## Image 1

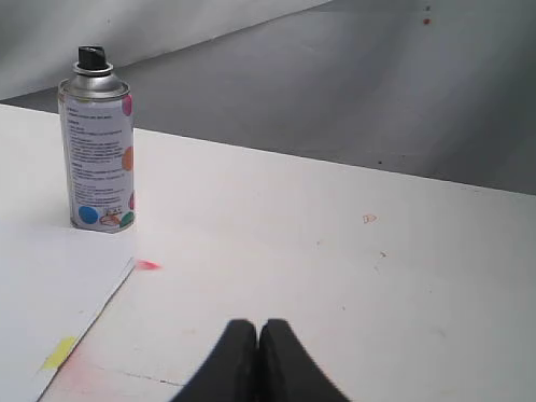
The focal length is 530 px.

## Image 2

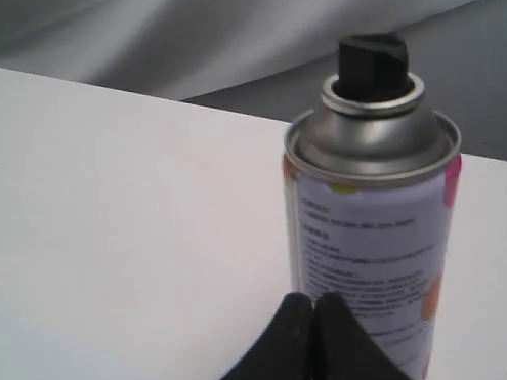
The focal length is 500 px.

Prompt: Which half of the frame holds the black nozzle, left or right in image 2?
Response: right

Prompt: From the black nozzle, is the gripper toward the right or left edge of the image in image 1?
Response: right

